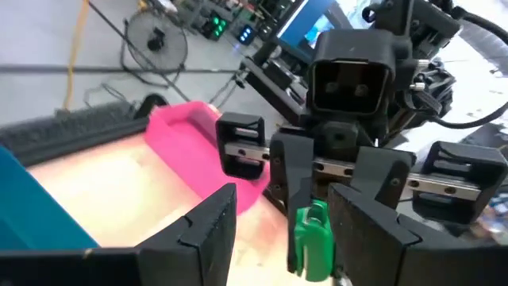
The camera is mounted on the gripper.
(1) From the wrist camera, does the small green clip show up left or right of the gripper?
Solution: right
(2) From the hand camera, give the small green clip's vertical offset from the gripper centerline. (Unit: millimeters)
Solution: down 21
